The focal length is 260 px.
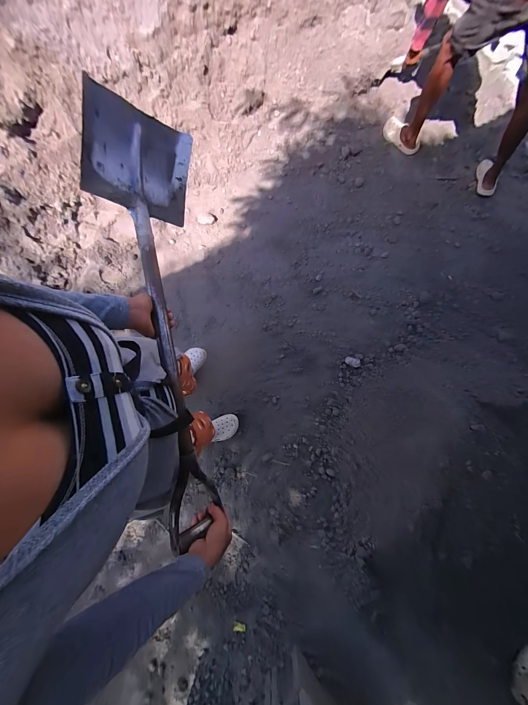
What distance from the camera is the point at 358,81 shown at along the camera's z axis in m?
1.728

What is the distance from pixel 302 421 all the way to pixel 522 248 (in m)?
1.773

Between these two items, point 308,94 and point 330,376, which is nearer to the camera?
point 330,376

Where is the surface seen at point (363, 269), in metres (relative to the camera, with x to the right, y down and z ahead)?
(0.601, -0.501, 1.559)

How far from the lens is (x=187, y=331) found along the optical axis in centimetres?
140.7

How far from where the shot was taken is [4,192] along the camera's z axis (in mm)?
1399

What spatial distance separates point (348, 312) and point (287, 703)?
161.6 cm

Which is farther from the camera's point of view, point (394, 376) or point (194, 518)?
point (394, 376)

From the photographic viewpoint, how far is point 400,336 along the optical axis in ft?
4.804

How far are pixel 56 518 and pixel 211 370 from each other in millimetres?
1223

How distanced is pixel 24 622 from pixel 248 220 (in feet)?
5.878

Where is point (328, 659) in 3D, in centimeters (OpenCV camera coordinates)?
(26.2, 124.4, 105.0)

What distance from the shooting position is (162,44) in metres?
1.555

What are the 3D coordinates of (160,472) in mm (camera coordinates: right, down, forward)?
(-172, 198, 430)

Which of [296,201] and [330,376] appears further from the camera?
[296,201]

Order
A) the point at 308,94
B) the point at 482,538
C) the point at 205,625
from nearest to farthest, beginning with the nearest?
the point at 482,538 < the point at 205,625 < the point at 308,94

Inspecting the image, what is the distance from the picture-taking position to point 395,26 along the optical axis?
1.693 meters

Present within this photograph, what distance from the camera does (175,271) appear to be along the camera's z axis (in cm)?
153.3

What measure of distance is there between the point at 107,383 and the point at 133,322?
286 millimetres

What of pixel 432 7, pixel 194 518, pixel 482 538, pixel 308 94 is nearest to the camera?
pixel 194 518

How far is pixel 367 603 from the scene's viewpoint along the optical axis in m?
1.088

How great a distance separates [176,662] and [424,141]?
3172 millimetres

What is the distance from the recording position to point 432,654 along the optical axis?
41.15 inches
